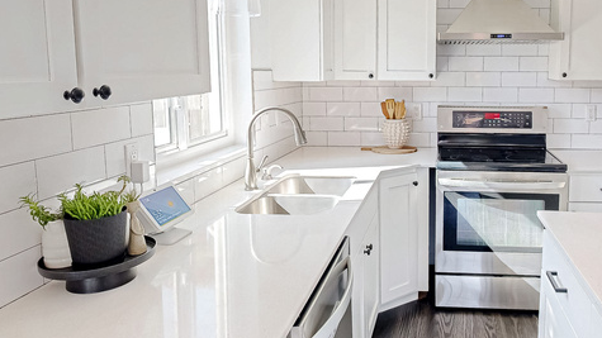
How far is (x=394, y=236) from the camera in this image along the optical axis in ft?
8.28

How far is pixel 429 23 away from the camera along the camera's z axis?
260cm

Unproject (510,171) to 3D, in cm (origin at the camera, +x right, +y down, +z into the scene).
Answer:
(117, 2, 237)

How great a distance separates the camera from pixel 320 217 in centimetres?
171

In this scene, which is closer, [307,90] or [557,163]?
[557,163]

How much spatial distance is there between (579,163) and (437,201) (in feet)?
2.86

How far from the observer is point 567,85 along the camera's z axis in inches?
107

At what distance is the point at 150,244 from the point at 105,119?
39 cm

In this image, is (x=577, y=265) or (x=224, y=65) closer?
(x=577, y=265)

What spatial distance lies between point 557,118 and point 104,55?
2744mm

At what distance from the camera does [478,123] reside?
2.88 meters

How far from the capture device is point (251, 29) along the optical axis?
8.17 feet

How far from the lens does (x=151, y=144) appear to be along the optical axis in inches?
68.1

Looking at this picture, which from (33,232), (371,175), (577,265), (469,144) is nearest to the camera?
(577,265)

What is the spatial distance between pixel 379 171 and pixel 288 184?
47cm

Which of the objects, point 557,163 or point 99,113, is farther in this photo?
point 557,163

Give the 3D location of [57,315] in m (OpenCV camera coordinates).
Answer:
(-0.48, 0.30, 1.17)

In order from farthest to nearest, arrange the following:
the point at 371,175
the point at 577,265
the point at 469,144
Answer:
1. the point at 469,144
2. the point at 371,175
3. the point at 577,265

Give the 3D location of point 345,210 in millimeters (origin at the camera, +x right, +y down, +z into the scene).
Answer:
(190, 151, 1777)

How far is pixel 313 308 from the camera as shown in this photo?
122 centimetres

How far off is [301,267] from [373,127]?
6.57ft

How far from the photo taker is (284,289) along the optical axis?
3.87ft

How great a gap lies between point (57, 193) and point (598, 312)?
1.38 m
